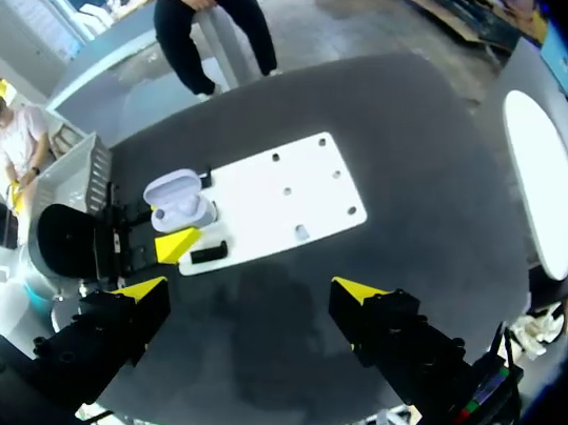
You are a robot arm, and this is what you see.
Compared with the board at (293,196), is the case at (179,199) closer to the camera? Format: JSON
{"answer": true}

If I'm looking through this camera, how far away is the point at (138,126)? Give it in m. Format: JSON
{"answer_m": 1.40}

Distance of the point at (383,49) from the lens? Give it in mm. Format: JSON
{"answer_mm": 1309}

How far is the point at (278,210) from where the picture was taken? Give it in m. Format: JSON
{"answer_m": 0.33}

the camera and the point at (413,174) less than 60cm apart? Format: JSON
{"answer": true}

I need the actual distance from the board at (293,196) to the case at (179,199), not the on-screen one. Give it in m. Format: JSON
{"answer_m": 0.20}

